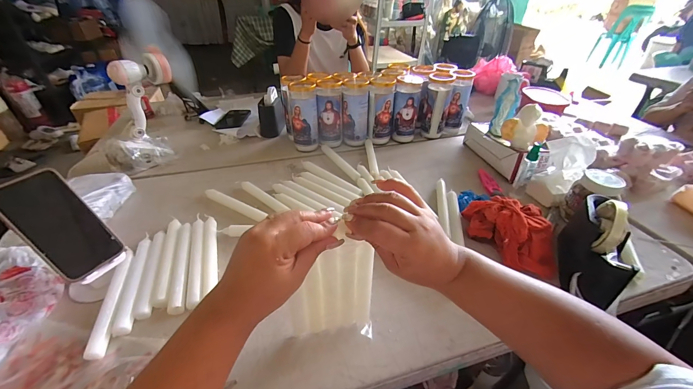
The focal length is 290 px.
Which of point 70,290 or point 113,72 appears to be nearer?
point 70,290

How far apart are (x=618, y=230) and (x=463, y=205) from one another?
262mm

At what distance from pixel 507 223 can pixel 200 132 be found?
0.935 metres

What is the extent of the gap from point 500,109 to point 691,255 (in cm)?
49.5

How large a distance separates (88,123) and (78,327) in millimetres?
1478

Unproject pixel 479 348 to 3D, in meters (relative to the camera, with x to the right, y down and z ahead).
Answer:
(0.188, 0.218, 0.415)

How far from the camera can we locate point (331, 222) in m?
0.294

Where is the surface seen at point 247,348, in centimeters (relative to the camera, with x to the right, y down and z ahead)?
(-14.0, 21.7, 41.5)

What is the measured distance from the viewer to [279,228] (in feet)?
0.867

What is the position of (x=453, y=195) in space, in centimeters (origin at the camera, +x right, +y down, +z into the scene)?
(24.5, 0.2, 67.3)

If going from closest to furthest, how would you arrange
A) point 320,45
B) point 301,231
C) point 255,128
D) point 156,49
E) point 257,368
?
point 301,231, point 257,368, point 156,49, point 255,128, point 320,45

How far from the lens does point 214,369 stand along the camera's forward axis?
235mm

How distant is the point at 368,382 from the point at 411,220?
0.812ft

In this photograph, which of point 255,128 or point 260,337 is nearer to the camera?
point 260,337

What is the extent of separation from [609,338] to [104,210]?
0.831m

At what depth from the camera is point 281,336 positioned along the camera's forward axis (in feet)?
1.379

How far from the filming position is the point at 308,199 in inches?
25.69

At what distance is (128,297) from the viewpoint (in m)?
0.455

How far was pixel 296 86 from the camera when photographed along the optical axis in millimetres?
802

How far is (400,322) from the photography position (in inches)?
17.47

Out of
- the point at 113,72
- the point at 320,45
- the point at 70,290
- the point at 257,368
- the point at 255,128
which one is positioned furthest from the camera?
the point at 320,45

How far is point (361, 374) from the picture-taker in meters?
0.388

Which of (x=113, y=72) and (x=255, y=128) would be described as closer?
(x=113, y=72)
